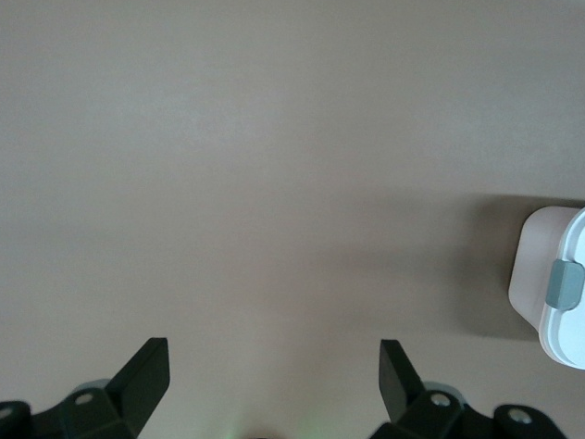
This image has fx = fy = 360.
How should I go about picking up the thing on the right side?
Center the gripper over it first, then grip it gently by its sides without pressing on the latch.
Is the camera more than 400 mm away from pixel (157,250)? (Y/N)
Y.
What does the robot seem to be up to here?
Possibly approaching a container
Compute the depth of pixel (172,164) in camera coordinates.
611 mm.
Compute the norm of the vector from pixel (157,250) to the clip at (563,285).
622 mm.
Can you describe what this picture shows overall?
A plain, light grey-beige surface fills most of the view. Two black gripper fingers with visible screws reach in from the bottom edge, and a white container with a grey-blue latch is partly cut off at the right, casting a soft shadow.
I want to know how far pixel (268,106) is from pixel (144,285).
389 mm.
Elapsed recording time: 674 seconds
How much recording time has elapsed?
674 seconds
